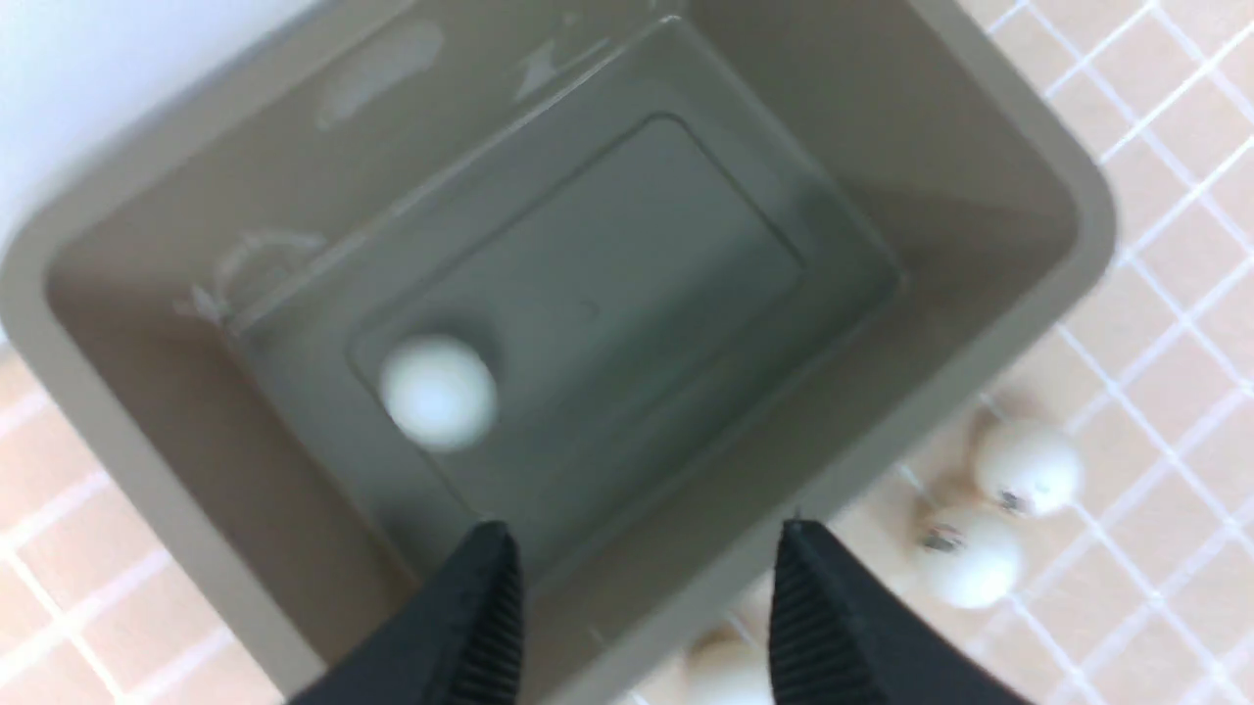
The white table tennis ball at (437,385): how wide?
around 0.039 meters
